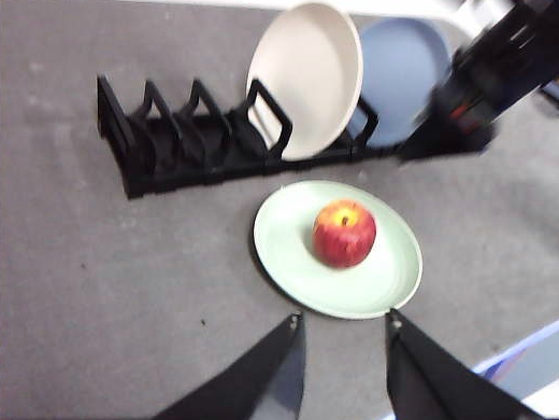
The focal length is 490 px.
A slot cut to match the width of the apple is used for the green plate at pixel 362,291. Is the slot too wide or too narrow for it?
too narrow
Which would need the larger protective sleeve, the green plate at pixel 362,291 or the apple?
the green plate
